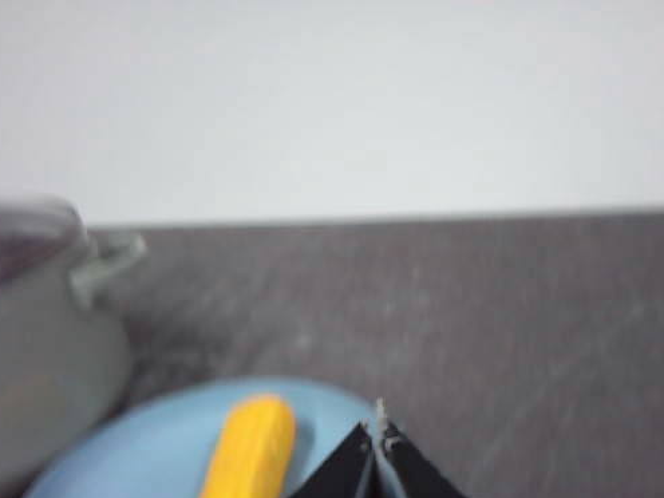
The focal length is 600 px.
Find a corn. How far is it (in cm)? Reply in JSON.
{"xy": [245, 474], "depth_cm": 30.4}
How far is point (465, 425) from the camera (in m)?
0.39
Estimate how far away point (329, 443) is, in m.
0.38
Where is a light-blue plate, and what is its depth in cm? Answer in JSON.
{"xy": [122, 491], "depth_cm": 34.8}
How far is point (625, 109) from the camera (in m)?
0.68
